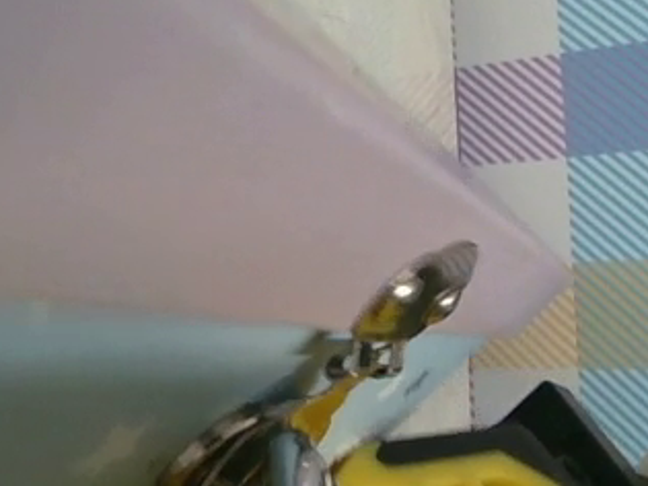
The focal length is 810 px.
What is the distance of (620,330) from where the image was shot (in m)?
0.666

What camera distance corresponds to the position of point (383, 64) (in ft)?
1.609

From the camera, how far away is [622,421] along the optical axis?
0.664m

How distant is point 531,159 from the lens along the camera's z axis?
696 mm

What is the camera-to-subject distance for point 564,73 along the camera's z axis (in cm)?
68.7

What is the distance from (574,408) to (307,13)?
0.891 feet

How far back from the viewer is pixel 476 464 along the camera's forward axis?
141 mm

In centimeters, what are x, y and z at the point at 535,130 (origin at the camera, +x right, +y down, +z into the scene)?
(18.0, -9.6, 69.5)

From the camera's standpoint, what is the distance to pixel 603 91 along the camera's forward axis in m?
0.675

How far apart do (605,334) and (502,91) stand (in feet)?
0.733

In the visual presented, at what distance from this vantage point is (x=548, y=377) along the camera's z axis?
2.255 ft

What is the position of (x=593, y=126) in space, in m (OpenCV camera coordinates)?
(0.223, -0.097, 0.677)

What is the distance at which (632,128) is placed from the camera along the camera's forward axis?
665mm

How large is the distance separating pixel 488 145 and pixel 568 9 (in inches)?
5.14

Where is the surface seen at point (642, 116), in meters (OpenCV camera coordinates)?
(0.259, -0.103, 0.663)
